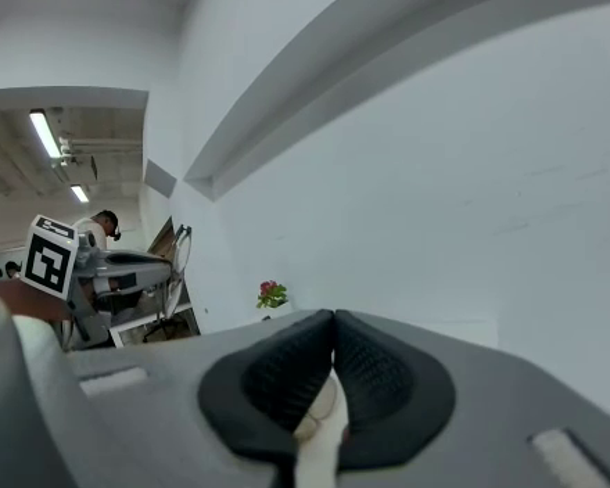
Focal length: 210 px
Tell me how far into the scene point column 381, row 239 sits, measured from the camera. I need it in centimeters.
50.4 centimeters
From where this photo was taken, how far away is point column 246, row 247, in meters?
1.031 meters
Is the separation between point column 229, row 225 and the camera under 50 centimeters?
nope
